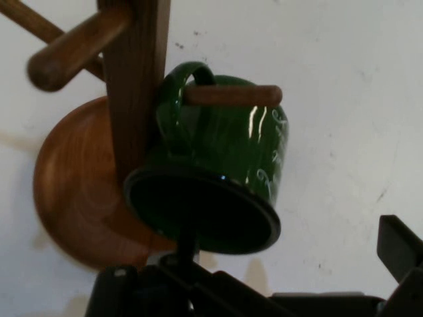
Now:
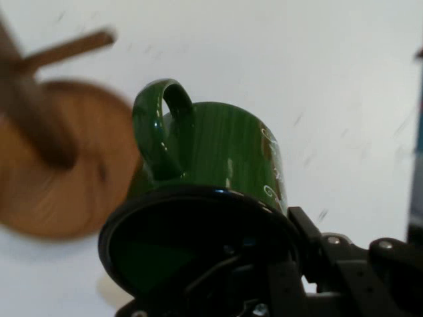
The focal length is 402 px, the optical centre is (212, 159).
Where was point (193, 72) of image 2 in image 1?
hidden
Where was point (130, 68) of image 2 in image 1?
hidden
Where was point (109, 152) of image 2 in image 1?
hidden
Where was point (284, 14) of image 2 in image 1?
[381, 81]
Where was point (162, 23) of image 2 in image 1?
[258, 62]
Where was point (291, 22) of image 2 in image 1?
[387, 91]
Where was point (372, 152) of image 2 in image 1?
out of view
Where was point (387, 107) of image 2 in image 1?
out of view
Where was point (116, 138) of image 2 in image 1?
hidden
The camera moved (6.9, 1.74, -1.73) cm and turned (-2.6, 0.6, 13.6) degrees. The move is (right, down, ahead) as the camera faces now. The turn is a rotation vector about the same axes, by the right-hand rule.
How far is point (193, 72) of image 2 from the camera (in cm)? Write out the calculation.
In image 1: hidden, so can't triangulate
Estimated depth: about 40.5 cm
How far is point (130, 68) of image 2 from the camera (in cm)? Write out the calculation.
In image 1: hidden, so can't triangulate
Estimated depth: about 40.2 cm
